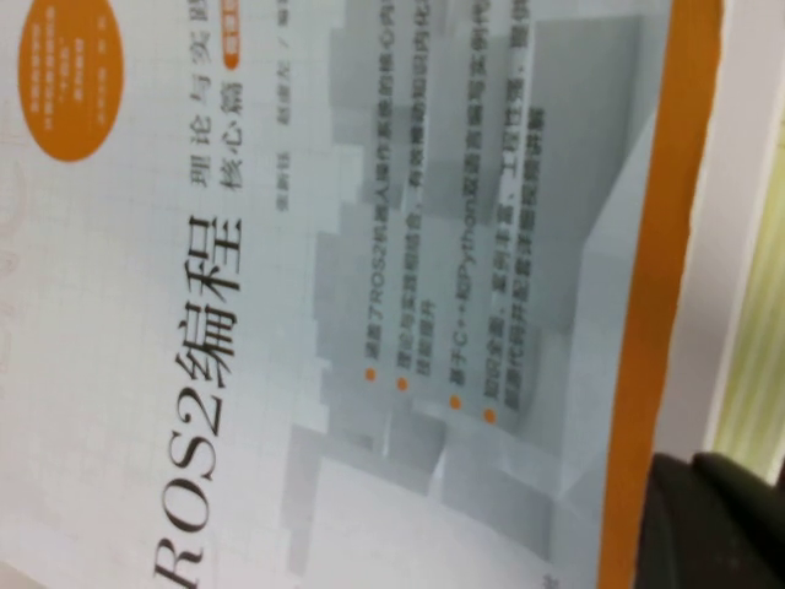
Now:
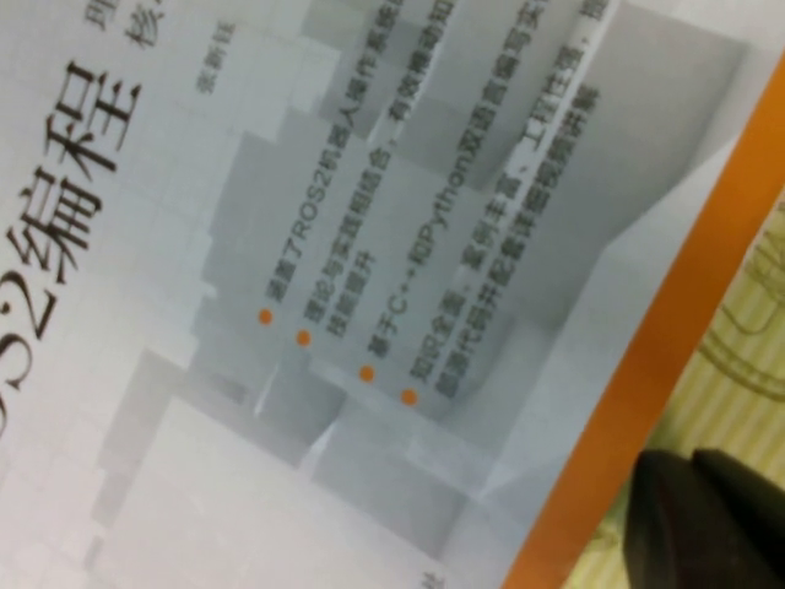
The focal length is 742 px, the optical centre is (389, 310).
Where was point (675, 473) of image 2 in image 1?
on the gripper
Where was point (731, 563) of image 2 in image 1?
on the gripper
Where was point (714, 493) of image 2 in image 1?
on the gripper
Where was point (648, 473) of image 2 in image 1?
on the gripper
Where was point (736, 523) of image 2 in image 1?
on the gripper
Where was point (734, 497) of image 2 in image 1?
on the gripper
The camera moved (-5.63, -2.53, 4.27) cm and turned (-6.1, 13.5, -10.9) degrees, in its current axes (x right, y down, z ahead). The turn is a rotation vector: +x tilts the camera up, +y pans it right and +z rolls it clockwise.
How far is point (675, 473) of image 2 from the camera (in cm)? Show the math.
In image 1: it moves with the camera, so can't triangulate
Depth by eye ≈ 10.7 cm
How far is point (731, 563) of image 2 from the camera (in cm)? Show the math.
In image 1: it moves with the camera, so can't triangulate
Depth by eye ≈ 8.4 cm
